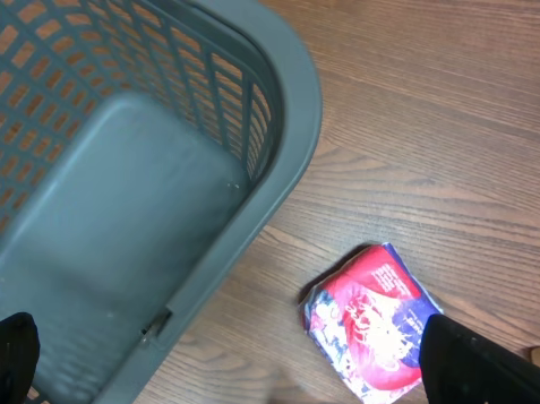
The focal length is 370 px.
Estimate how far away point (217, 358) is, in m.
0.448
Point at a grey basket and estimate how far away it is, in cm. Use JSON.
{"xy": [1, 79], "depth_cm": 34.1}
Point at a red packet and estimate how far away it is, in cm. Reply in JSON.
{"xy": [369, 307], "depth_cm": 37.4}
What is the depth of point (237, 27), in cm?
19.7
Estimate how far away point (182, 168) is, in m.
0.456
